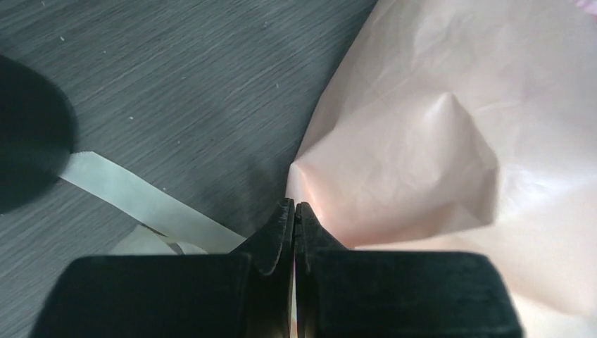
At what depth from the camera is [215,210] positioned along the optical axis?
0.675 ft

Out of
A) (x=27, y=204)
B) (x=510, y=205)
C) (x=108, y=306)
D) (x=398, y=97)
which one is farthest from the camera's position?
(x=27, y=204)

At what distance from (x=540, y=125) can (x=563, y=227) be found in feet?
0.14

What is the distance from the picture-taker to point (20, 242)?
185 mm

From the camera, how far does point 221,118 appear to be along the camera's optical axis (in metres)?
0.21

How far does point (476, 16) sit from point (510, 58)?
28mm

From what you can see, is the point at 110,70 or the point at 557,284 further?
the point at 110,70

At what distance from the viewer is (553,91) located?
13.0 cm

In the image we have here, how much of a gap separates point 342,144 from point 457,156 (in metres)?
0.06

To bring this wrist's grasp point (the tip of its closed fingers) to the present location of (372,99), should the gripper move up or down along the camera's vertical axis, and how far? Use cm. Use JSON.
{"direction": "up", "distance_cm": 5.5}

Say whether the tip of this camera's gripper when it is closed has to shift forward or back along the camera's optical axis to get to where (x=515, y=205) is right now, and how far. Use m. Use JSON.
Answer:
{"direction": "back", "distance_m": 0.023}

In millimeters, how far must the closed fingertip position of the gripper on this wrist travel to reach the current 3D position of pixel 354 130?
51

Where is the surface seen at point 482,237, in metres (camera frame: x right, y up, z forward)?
(0.081, -0.029, 0.132)

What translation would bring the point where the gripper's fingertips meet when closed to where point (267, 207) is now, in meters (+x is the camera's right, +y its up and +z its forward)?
(-0.019, -0.007, 0.062)

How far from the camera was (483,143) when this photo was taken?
132 millimetres

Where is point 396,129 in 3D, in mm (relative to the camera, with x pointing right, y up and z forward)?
(48, 20, 149)

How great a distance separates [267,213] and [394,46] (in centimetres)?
13.0

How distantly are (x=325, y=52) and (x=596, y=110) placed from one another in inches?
6.35

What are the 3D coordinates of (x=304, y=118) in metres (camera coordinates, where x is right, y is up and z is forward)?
(0.005, 0.038, 0.222)

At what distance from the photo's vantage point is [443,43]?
0.493 feet

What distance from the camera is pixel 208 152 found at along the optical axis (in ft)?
0.69

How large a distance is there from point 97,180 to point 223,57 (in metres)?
0.12

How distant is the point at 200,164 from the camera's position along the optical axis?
0.21 meters

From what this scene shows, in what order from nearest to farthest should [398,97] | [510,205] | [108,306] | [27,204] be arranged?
[108,306] → [510,205] → [398,97] → [27,204]

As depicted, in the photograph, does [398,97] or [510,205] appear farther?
[398,97]

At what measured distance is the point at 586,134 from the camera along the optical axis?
0.401 feet
